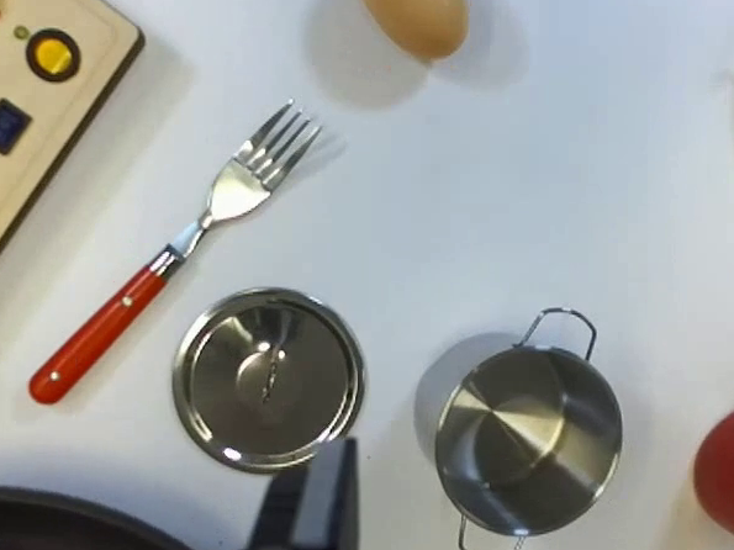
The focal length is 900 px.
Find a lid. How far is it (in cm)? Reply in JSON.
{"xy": [268, 366], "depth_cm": 47.2}
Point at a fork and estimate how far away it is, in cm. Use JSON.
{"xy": [258, 169], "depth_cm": 45.5}
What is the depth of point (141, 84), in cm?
44.2
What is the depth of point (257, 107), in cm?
45.2
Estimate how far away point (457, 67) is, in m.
0.467
